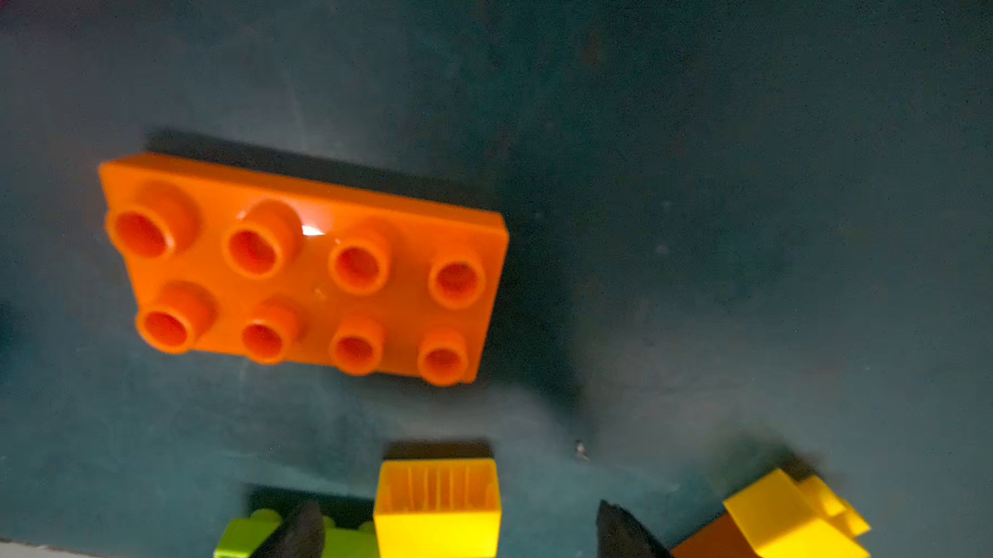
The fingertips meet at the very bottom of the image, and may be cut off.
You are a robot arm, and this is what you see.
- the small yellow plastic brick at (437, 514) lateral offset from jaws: left 0.6 cm
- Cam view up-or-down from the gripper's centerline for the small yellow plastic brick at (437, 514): up
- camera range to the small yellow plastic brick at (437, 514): 8.7 cm
